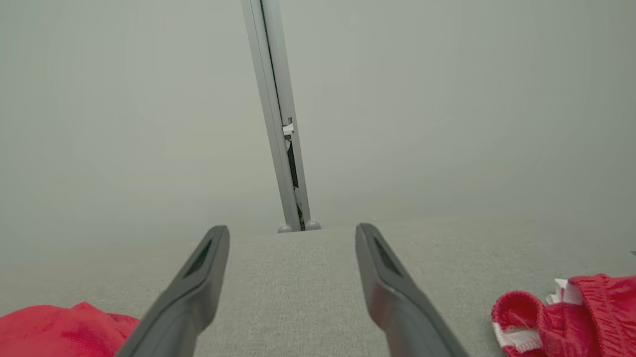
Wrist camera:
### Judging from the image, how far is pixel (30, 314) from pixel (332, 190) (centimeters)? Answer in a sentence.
As the crow flies, pixel (30, 314) to pixel (332, 190) is 58.5 cm.

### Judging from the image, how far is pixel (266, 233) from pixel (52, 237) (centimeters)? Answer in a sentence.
As the crow flies, pixel (266, 233) to pixel (52, 237) is 58.7 cm.

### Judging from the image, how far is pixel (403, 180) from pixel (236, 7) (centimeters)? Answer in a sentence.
As the crow flies, pixel (403, 180) to pixel (236, 7) is 51.0 cm.

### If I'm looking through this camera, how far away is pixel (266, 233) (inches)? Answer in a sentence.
The camera is separated from pixel (266, 233) by 30.5 in.

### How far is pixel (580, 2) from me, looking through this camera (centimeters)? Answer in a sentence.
The camera sees pixel (580, 2) at a depth of 60.9 cm.

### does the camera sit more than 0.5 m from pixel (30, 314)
no

